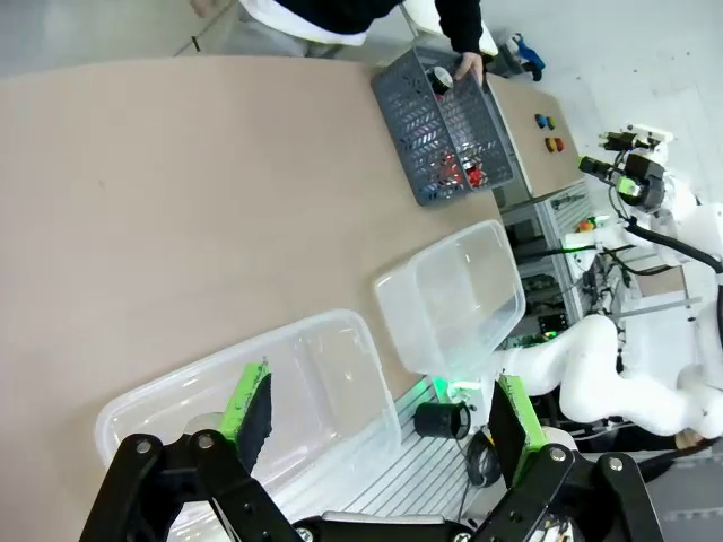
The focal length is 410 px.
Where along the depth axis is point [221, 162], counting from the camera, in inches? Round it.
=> 21
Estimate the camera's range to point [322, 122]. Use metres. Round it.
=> 0.69
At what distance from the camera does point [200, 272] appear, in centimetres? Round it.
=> 49
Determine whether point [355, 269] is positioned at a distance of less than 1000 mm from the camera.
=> yes
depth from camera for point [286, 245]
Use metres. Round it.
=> 0.59
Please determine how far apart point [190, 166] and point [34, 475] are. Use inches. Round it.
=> 17
